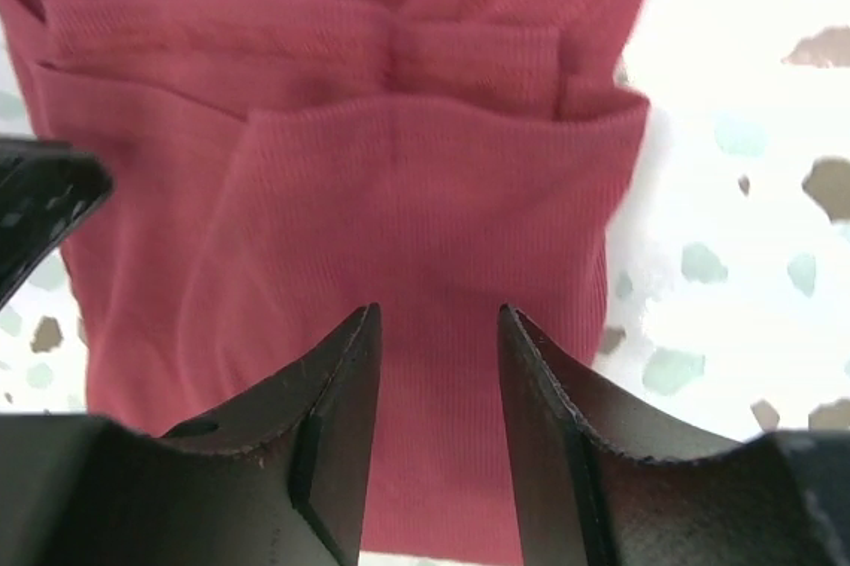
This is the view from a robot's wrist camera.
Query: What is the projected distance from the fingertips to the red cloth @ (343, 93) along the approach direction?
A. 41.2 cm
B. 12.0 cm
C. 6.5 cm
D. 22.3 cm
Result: C.
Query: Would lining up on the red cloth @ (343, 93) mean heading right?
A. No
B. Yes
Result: A.
